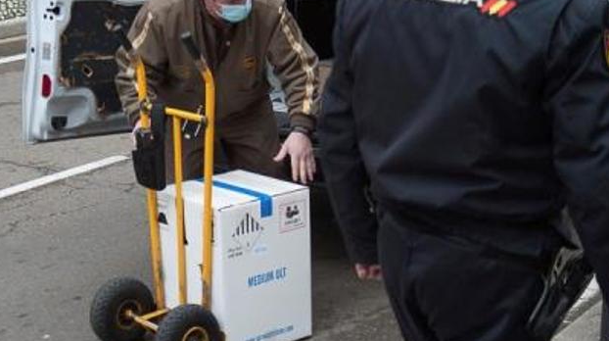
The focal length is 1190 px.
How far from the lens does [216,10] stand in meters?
4.85

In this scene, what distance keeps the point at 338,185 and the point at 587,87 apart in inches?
28.6

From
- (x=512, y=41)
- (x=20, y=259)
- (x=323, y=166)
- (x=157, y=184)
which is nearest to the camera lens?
(x=512, y=41)

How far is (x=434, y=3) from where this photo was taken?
8.34 ft

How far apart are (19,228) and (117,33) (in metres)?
1.65

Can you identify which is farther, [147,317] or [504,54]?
[147,317]

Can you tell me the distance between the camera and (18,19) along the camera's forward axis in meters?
12.8

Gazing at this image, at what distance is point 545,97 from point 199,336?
249cm

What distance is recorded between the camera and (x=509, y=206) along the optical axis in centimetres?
255

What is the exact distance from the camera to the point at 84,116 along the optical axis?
18.0 ft

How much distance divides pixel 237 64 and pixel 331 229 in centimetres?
169

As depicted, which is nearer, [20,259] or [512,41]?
[512,41]

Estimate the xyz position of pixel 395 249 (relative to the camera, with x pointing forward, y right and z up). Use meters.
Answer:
(2.72, 0.20, -0.18)

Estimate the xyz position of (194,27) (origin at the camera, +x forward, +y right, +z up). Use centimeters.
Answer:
(499, -47, 60)

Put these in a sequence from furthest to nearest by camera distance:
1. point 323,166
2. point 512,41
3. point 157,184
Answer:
point 157,184, point 323,166, point 512,41

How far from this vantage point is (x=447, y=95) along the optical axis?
2.52 meters

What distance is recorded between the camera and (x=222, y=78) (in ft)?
16.7

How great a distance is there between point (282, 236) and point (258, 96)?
0.76 m

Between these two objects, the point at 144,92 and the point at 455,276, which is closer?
the point at 455,276

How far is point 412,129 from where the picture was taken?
8.53ft

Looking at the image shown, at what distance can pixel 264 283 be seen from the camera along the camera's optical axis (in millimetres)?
4814

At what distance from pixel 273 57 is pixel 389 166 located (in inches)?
97.8

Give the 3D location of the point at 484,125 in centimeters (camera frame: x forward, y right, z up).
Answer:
(250, 37, 9)
